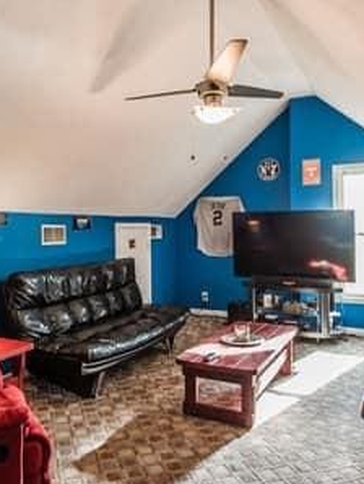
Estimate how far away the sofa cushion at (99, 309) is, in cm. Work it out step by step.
Edges: (96, 294), (102, 319)
Real size ~ 27.8 cm
Apparent size = sqrt((102 - 96)**2 + (319 - 294)**2) = 26 px
Focal length ~ 450 px
Depth = focal length * real size / apparent size = 450 * 27.8 / 26 = 481.2 cm
